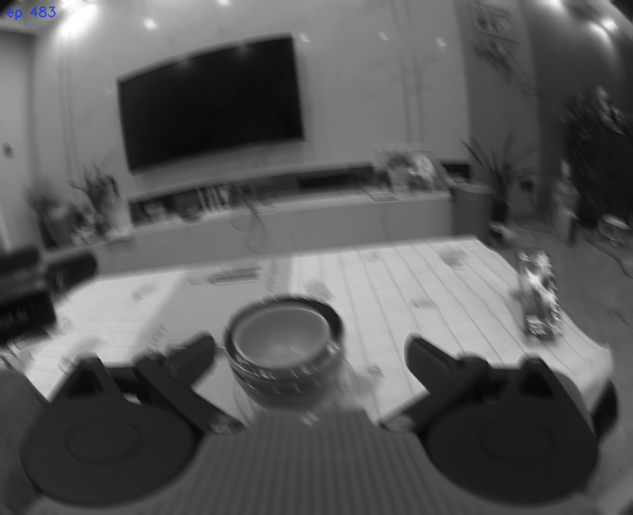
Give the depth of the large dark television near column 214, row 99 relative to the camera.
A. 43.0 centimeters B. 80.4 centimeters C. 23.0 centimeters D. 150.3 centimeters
D. 150.3 centimeters

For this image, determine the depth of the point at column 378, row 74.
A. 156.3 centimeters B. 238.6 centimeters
A. 156.3 centimeters

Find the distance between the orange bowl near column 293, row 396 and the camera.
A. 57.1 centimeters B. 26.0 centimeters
B. 26.0 centimeters

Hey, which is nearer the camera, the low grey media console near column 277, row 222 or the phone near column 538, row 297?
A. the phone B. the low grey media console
A. the phone

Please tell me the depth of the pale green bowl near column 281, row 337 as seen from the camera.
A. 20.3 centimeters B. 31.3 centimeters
B. 31.3 centimeters

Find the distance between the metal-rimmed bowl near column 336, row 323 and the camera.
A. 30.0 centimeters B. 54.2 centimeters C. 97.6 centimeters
A. 30.0 centimeters

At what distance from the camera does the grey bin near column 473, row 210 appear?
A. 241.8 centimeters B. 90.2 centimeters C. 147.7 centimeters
C. 147.7 centimeters

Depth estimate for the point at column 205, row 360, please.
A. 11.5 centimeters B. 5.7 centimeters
A. 11.5 centimeters

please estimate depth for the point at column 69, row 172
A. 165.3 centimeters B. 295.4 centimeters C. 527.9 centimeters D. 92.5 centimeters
A. 165.3 centimeters

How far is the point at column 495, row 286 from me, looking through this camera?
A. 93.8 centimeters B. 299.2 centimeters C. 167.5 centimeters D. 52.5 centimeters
D. 52.5 centimeters

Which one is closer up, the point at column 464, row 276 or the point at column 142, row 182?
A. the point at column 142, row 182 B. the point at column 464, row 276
B. the point at column 464, row 276

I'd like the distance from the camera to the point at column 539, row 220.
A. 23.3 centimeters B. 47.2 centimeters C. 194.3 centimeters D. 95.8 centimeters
C. 194.3 centimeters

